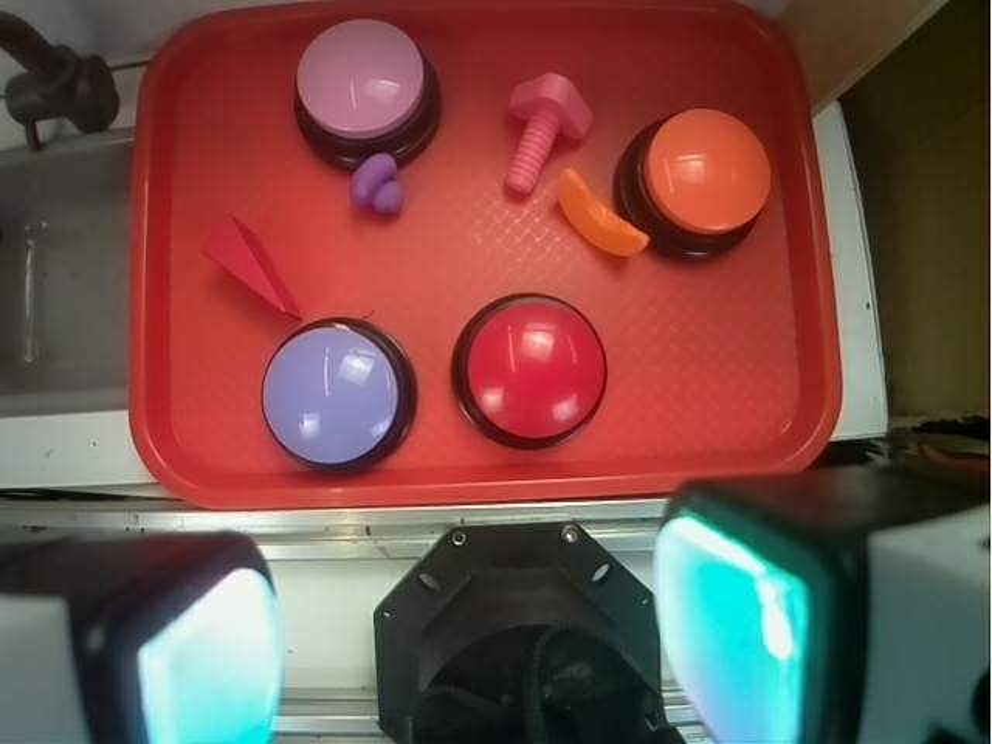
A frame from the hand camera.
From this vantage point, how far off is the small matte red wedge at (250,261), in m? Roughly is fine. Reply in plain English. From the viewpoint of this photo, the small matte red wedge at (250,261) is 0.27 m away.
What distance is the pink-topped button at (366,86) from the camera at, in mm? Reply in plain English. Seen from the camera, the pink-topped button at (366,86) lies at a depth of 276 mm.
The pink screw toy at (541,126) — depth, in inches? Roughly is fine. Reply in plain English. Along the camera's viewing axis, the pink screw toy at (541,126) is 11 in out.
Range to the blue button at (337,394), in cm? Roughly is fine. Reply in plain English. Along the camera's viewing axis, the blue button at (337,394) is 26 cm out.
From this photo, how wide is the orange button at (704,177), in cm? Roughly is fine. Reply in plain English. The span of the orange button at (704,177) from edge to edge is 7 cm.
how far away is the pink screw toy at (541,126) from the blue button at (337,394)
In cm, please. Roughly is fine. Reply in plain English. In the real scene, the blue button at (337,394) and the pink screw toy at (541,126) are separated by 19 cm, point to point.
